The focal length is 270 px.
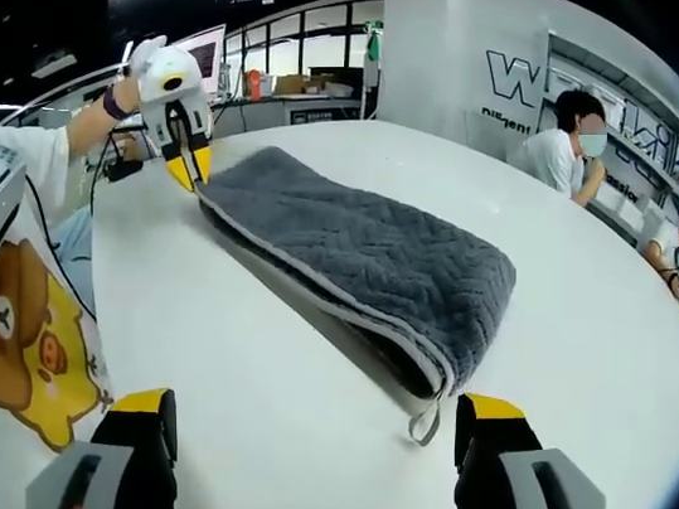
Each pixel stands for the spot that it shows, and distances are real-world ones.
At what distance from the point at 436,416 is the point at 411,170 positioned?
506 millimetres

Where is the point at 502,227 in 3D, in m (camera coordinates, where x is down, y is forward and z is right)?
(-0.049, 0.388, 0.275)

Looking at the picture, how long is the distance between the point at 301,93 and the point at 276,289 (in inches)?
118.51

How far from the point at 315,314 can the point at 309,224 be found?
92 millimetres

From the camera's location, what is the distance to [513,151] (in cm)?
196.2

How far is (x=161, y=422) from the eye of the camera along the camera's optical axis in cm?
6.5

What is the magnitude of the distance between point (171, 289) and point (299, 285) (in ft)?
0.43

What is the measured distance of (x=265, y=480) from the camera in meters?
0.11

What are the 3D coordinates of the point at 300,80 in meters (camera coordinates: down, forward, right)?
(-1.979, 2.509, -0.393)

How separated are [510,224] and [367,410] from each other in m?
0.41

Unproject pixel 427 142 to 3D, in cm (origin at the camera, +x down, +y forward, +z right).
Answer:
(-40.1, 86.2, 32.1)

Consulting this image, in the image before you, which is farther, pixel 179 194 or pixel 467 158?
pixel 467 158

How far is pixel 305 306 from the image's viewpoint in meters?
0.22

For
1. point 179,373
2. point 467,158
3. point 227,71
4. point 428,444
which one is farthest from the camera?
point 227,71

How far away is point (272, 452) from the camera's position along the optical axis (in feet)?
0.41

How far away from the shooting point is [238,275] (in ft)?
0.81

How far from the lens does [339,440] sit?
0.14 m

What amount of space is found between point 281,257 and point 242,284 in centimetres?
4.8

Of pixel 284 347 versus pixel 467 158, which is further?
pixel 467 158

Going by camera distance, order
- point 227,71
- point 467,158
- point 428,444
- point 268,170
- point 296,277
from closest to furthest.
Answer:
point 428,444 → point 296,277 → point 268,170 → point 467,158 → point 227,71

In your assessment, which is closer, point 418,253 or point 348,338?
point 348,338

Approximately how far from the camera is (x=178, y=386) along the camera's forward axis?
0.15 meters

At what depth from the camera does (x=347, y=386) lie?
16.7cm
